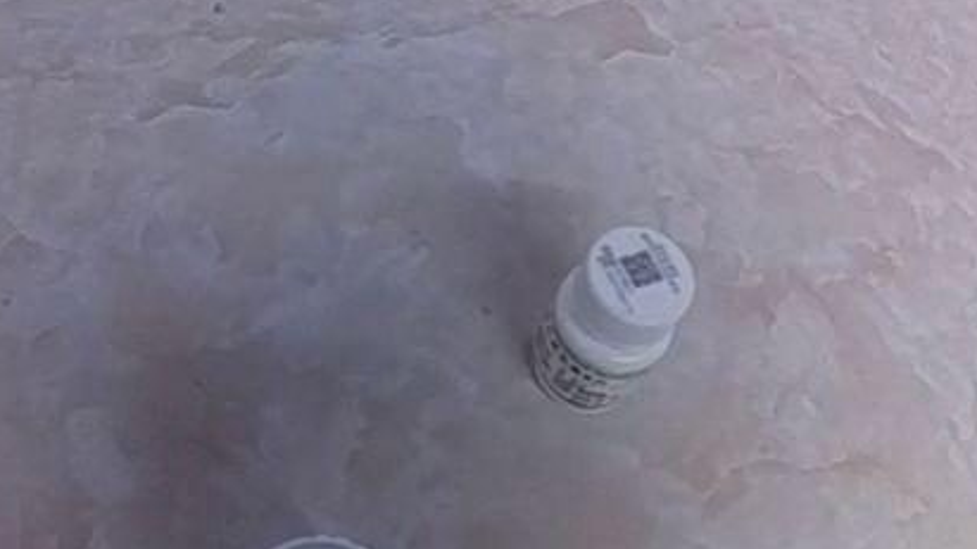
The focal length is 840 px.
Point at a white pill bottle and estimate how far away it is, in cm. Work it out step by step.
Position in the image: (619, 307)
Edges: (558, 290), (666, 346)
Size in pixels = √((666 - 558)² + (346 - 290)²) = 122 px
Actual size ≈ 2.8 cm
Distance from the camera = focal length × actual size / size in pixels = 840 × 2.8 / 122 = 19.3 cm
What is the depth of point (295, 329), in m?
0.213
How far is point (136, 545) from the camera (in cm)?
17.8
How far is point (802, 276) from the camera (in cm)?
25.6
